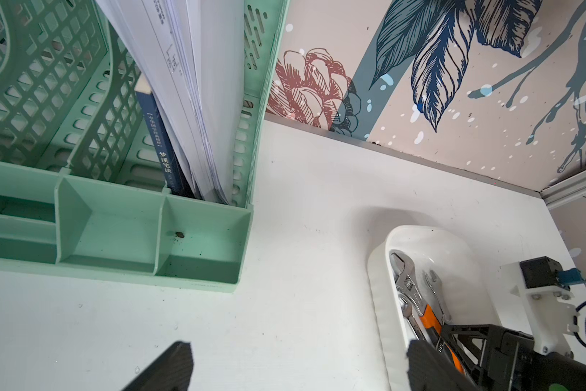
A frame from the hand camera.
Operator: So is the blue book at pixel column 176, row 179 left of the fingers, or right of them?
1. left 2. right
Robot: 1.
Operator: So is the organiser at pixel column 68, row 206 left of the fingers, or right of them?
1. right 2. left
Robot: 2.
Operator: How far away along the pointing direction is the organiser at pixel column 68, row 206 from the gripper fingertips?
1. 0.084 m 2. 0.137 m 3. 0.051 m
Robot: 2.
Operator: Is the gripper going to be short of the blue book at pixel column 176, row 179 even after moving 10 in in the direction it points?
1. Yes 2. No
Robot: 2.
